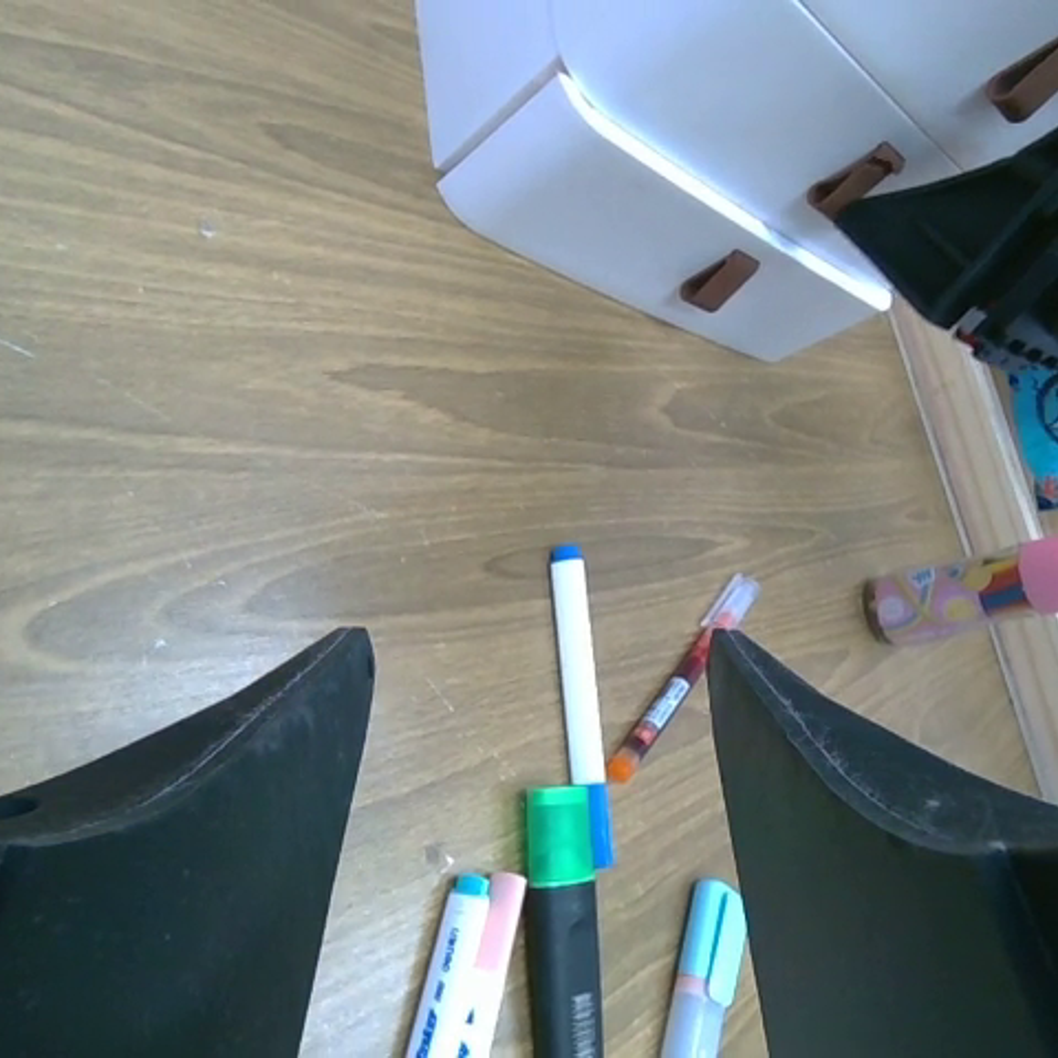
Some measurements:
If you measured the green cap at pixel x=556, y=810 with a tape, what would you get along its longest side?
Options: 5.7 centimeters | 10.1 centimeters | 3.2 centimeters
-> 3.2 centimeters
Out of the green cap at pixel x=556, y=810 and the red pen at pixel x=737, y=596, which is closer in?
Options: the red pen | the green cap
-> the green cap
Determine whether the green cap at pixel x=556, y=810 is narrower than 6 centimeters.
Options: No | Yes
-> Yes
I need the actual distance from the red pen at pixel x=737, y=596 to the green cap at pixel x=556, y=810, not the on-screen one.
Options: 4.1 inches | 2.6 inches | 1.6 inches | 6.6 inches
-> 6.6 inches
